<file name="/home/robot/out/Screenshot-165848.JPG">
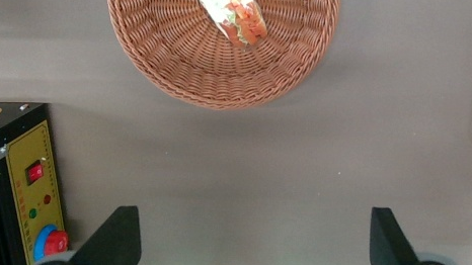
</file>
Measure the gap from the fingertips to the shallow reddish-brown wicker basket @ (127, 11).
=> 42.6 centimetres
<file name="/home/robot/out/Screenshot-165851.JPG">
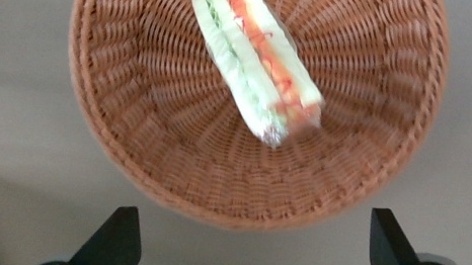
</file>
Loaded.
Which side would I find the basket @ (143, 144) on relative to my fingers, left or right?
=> left
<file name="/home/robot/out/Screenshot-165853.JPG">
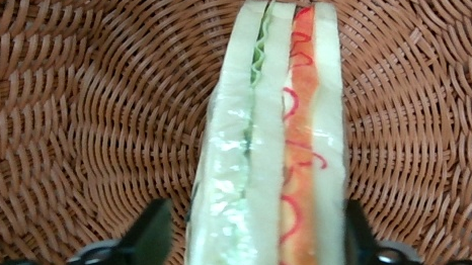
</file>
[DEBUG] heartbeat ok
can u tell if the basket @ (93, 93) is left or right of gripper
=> left
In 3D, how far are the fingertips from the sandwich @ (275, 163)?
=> 3.7 centimetres
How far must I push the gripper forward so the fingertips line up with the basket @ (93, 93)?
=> 5.9 centimetres
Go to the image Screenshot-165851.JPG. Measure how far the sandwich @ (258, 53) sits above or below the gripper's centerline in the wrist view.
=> 5.8 centimetres up
